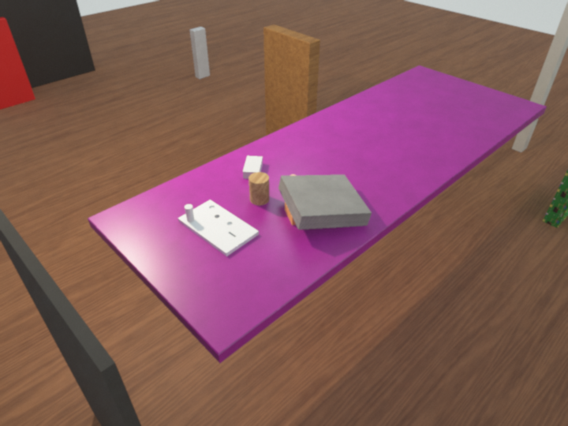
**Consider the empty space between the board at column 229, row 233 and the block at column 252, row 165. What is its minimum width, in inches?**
5.1 in.

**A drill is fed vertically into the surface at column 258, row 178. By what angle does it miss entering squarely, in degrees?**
0 deg.

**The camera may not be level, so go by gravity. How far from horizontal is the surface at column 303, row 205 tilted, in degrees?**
10 deg.

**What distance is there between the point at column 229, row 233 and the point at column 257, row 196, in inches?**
5.0 in.

